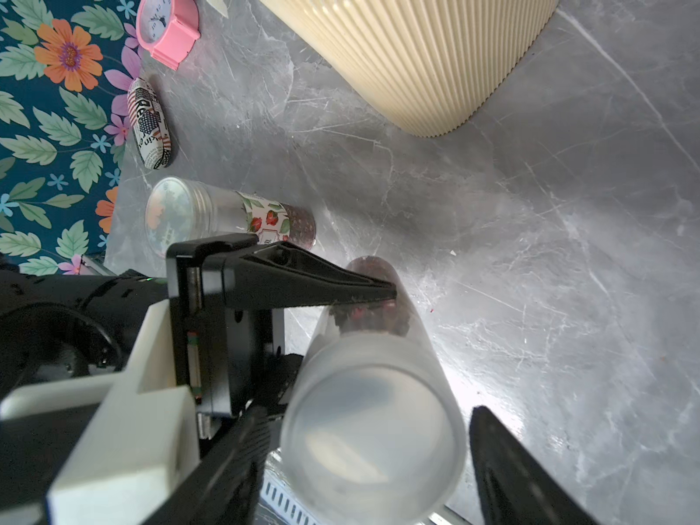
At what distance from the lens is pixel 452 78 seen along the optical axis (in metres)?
0.214

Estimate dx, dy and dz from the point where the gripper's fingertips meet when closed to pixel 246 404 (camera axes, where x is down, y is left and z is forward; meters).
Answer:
(0.020, 0.057, 0.060)

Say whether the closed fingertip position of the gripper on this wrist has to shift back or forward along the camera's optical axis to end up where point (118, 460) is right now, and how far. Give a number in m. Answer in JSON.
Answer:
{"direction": "back", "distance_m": 0.023}

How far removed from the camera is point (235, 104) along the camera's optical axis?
452 millimetres

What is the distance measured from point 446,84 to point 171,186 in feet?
0.758

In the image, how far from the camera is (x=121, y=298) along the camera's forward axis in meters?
0.167

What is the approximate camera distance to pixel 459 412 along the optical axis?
88mm

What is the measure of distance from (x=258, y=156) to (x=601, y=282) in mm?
423

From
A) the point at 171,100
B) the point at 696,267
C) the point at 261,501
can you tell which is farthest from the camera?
the point at 171,100

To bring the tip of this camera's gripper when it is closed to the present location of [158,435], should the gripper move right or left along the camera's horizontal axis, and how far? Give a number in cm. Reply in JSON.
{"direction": "left", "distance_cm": 5.3}

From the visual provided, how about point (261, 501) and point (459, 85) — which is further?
point (261, 501)

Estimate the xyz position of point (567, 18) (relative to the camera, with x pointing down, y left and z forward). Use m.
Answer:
(-0.206, -0.196, 0.253)

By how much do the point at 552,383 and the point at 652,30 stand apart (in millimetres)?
287

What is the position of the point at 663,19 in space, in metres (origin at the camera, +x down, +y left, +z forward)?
(-0.184, -0.253, 0.223)

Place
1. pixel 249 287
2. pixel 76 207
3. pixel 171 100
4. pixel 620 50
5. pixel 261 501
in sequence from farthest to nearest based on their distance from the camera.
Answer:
pixel 76 207 → pixel 171 100 → pixel 261 501 → pixel 620 50 → pixel 249 287

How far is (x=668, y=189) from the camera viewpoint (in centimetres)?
22.2

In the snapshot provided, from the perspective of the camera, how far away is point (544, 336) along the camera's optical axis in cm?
26.1

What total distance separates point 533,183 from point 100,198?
809 mm

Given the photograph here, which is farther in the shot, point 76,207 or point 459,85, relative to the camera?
point 76,207

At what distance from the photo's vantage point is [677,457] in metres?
0.219

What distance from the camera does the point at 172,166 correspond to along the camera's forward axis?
523mm

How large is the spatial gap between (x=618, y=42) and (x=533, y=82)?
65 mm

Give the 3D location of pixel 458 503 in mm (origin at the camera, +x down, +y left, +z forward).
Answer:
(224, -109, 294)

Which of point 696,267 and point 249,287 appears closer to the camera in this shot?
point 249,287

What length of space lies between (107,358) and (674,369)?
383 mm

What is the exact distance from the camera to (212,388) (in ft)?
0.456

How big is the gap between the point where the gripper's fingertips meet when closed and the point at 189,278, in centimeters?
10.1
